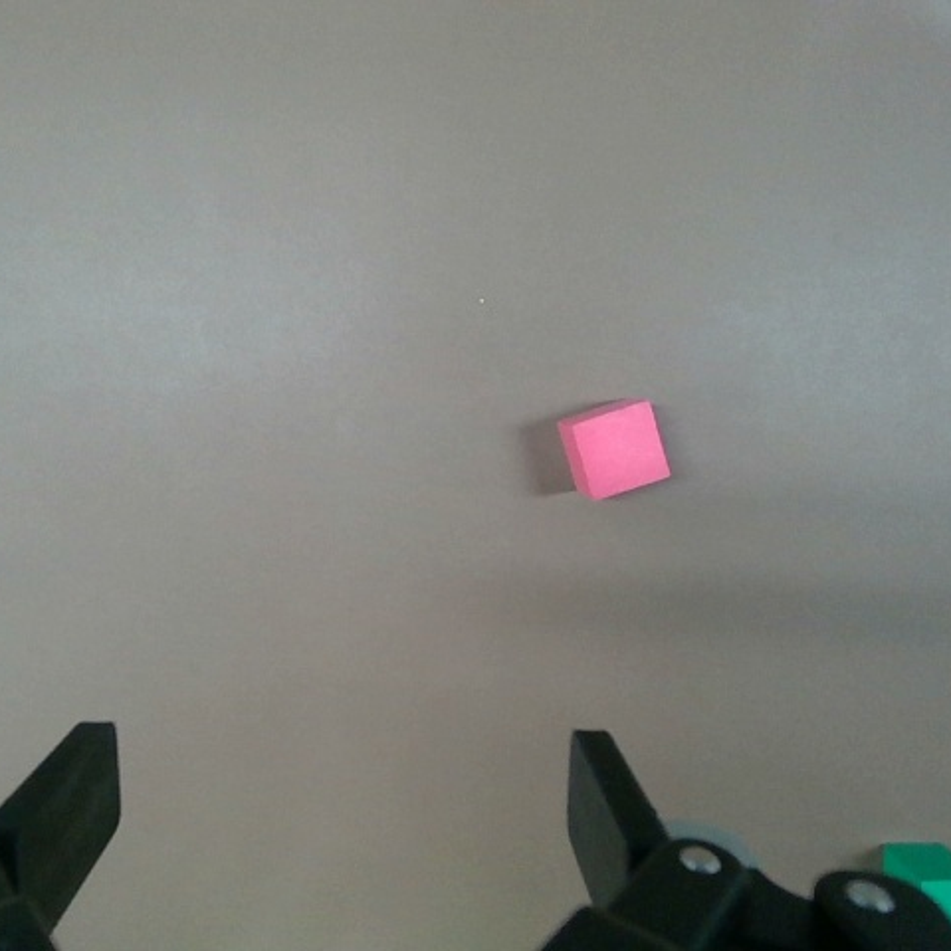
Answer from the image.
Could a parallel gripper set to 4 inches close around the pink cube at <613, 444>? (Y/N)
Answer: Y
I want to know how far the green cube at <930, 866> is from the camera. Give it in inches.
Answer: 24.6
